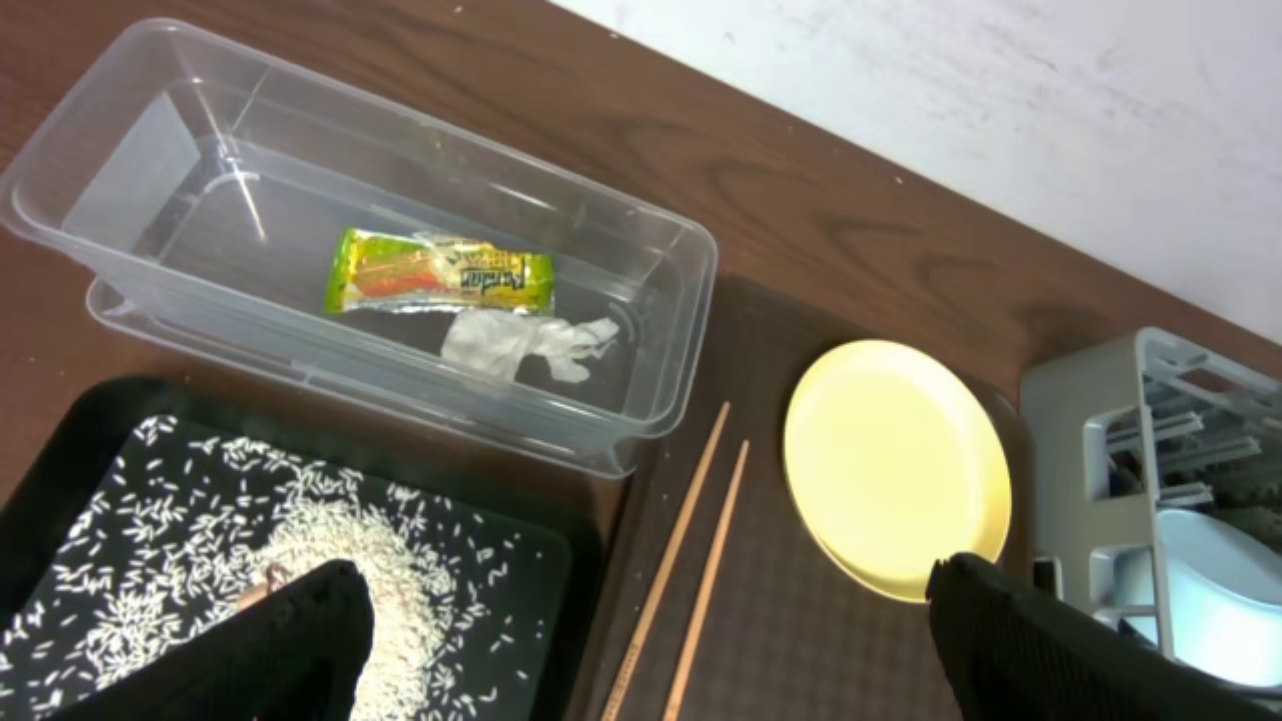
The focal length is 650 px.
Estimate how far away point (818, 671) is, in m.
0.405
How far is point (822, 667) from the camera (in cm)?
40.7
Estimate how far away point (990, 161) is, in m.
0.572
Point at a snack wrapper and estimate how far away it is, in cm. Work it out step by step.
Pixel: (433, 271)
Endpoints: (333, 270), (552, 272)
Apparent size = √((552 - 333)² + (272 - 270)²) = 219 px
Real size ≈ 13.1 cm
Distance = focal length × real size / apparent size = 650 × 13.1 / 219 = 38.9 cm
